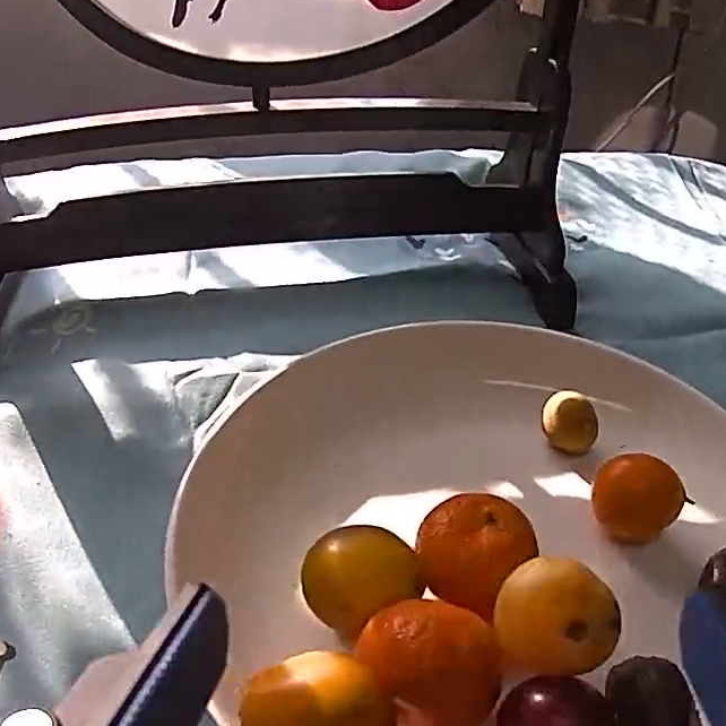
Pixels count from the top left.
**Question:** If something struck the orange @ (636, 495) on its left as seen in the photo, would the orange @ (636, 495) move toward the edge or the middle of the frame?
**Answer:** The edge.

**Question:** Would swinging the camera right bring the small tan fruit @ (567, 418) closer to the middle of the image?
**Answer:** Yes.

